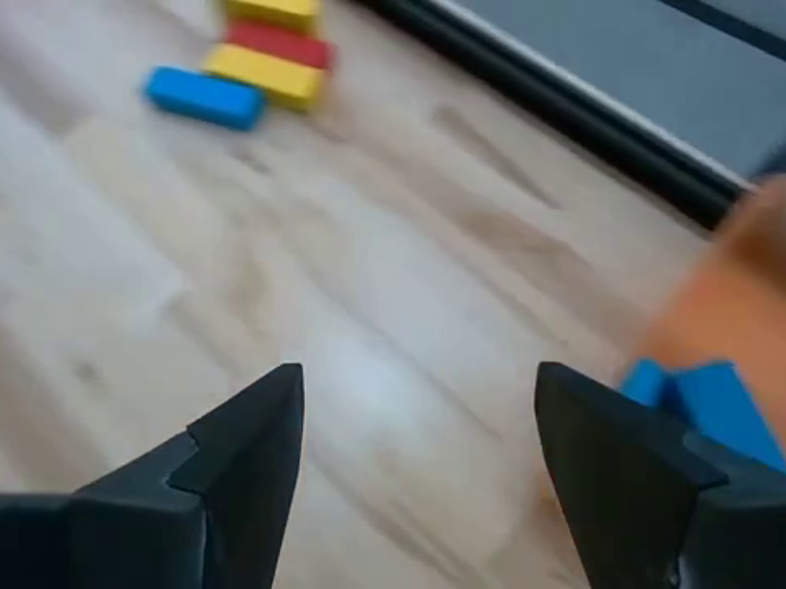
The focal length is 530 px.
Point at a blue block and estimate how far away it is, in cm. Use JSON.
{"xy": [218, 100], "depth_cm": 33.8}
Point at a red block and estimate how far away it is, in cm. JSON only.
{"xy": [262, 38], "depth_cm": 36.0}
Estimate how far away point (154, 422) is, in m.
0.28
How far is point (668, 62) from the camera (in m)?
0.35
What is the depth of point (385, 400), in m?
0.28
